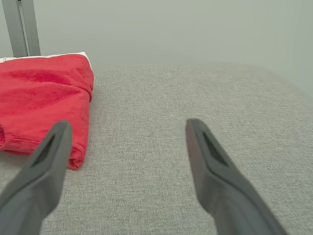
Tell me how far into the scene the point at (130,85) sits, measured from the camera. Tell me briefly.
It's roughly 16.6 in from the lens.
What is the depth value of the point at (146,8)? Tell me briefly.
Approximately 28.8 in.
Give me the range from the camera to the point at (204,97). Tell me briefly.
Maybe 16.2 in.
Of the two, the point at (192,92) and the point at (113,156), which is closest to the camera? Tell me briefly.
Looks like the point at (113,156).
Which one is closer to the lens, the point at (104,141) or the point at (162,70), in this image? Tell me briefly.
The point at (104,141) is nearer the lens.
How far do you reckon the point at (192,92) is from the point at (204,97)? Tell me briefly.
Approximately 0.8 in.
